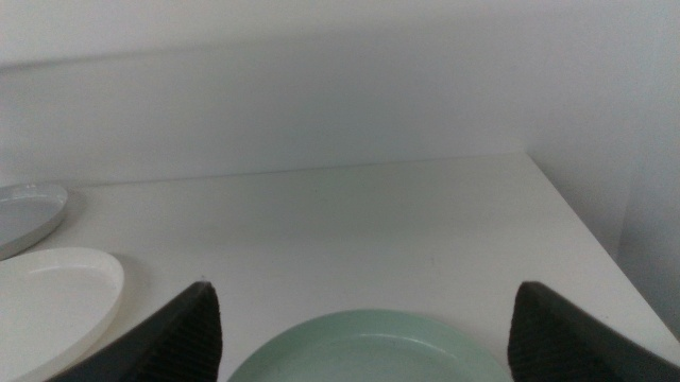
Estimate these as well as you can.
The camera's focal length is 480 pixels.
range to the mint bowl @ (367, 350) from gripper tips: 24.1cm
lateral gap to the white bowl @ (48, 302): 26.8cm left
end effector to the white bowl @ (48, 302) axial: 26.9cm
